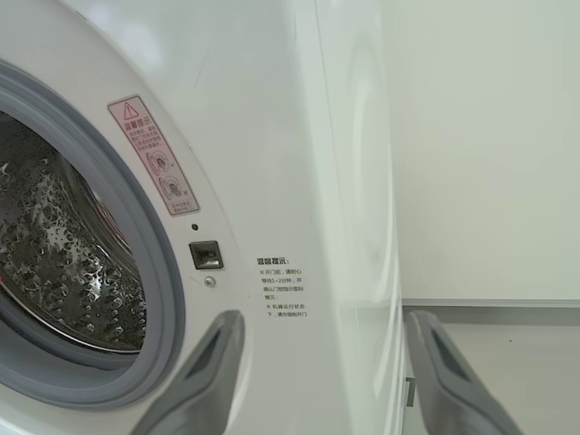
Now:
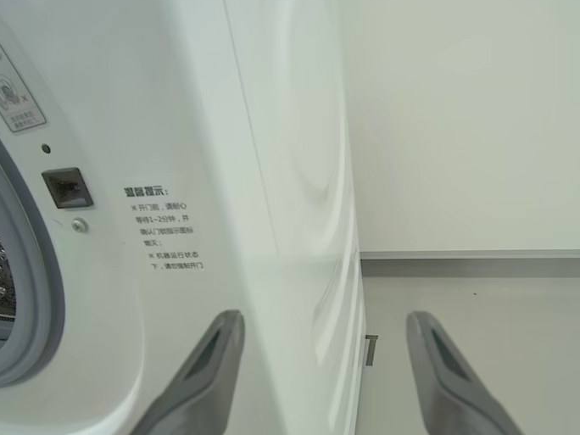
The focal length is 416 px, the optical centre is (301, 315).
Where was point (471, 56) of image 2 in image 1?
[503, 129]
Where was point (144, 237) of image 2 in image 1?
[265, 292]
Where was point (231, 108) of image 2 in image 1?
[334, 202]
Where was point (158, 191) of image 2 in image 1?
[281, 261]
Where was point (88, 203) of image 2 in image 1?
[220, 266]
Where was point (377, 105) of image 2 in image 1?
[418, 170]
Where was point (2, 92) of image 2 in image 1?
[169, 187]
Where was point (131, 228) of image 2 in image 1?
[256, 286]
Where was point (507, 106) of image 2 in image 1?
[537, 171]
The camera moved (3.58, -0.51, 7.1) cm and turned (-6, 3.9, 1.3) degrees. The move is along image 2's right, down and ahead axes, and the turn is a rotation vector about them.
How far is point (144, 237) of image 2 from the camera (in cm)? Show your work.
Match in image 1: (265, 292)
Lens distortion: small
Corrected for the turn = (265, 292) rotated by (6, -3.9, -1.3) degrees = (235, 249)
Disparity in x = 235 - 144 = 91 px
Pixels from centre = 235 - 301 = -66 px
Depth = (focal length * move right - pixels from centre * move ahead) / disparity = (416 * 3.58 - (-66) * 7.1) / 91 = (1489.28 - (-468.6)) / 91 = 1957.88 / 91 = 21.5 cm
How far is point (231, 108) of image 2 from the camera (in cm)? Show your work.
Match in image 1: (334, 202)
Lens distortion: small
Corrected for the turn = (334, 202) rotated by (6, -3.9, -1.3) degrees = (303, 154)
Disparity in x = 303 - 231 = 72 px
Pixels from centre = 303 - 301 = 2 px
Depth = (focal length * move right - pixels from centre * move ahead) / disparity = (416 * 3.58 - 2 * 7.1) / 72 = (1489.28 - 14.2) / 72 = 1475.08 / 72 = 20.5 cm
